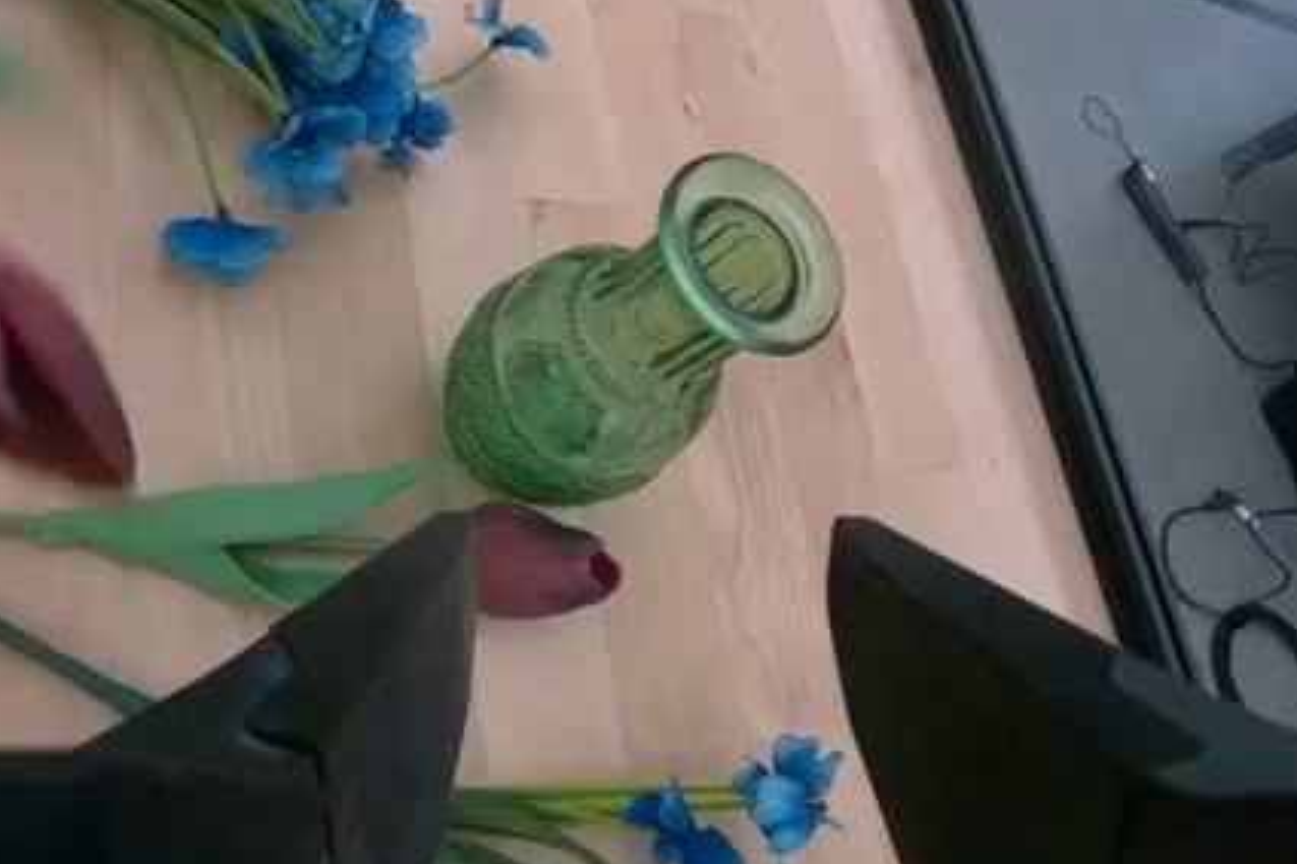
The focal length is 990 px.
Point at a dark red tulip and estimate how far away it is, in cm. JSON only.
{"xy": [550, 572], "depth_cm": 28.2}
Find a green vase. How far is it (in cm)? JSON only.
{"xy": [599, 340], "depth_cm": 25.6}
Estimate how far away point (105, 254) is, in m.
0.29
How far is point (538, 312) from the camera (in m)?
0.27
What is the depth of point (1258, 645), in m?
1.83
